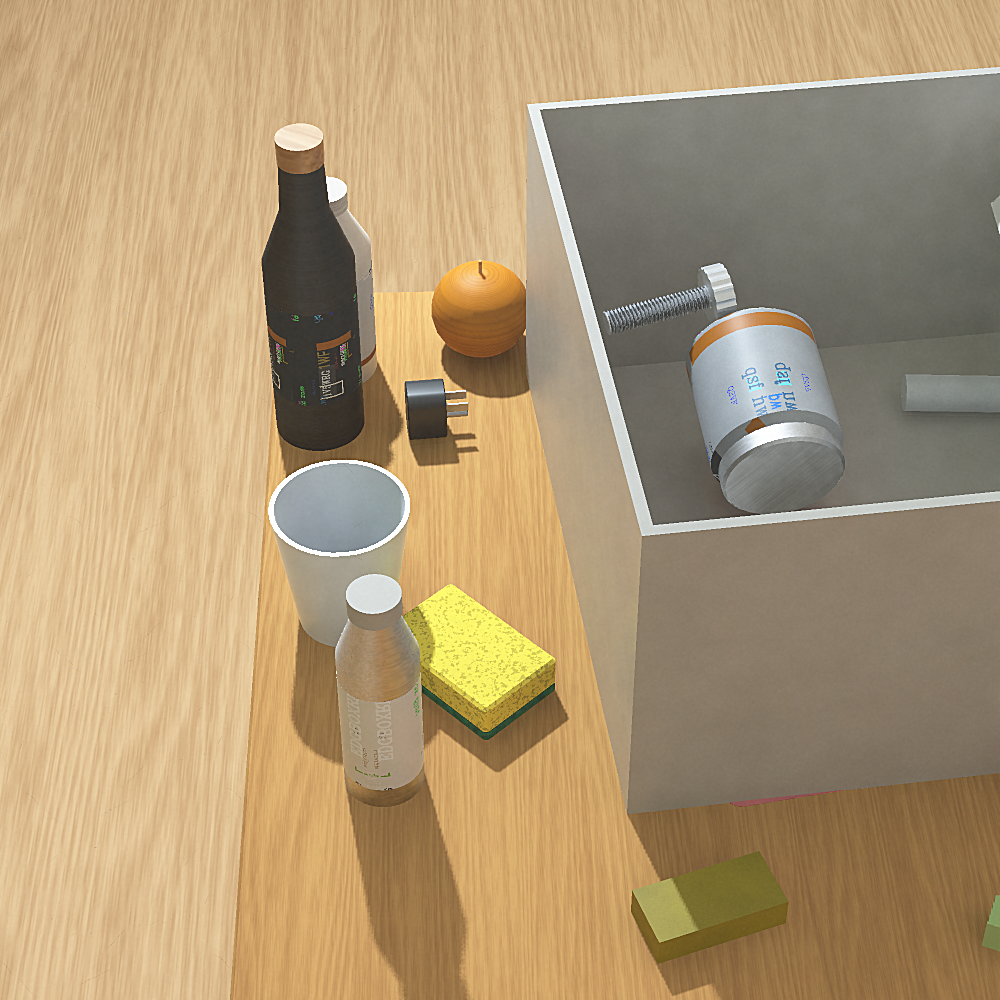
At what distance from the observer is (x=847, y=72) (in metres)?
3.583

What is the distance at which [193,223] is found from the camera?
10.794ft

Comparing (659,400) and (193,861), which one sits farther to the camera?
(193,861)

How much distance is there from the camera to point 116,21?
12.158 feet

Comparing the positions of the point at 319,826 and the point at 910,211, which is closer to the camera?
the point at 319,826

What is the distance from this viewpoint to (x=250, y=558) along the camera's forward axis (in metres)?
2.774

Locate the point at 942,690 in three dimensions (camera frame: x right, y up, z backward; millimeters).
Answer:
(246, -106, -1248)

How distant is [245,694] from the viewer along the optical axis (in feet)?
8.557

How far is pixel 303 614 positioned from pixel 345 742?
0.426ft

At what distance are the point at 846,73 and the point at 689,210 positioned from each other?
218.8 cm

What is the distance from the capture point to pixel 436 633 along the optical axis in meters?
1.351

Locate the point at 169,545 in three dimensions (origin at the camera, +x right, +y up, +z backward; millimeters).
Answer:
(-411, -57, -2792)

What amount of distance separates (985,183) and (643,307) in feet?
0.865

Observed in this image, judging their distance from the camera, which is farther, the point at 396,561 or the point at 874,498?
the point at 874,498

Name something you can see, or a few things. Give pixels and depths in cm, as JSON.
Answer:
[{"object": "bolt", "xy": [705, 298], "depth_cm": 143.3}, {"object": "cup", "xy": [337, 524], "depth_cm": 139.5}]

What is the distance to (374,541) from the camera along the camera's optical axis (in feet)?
4.583

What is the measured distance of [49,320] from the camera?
3.123 meters

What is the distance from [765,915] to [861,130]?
537 mm
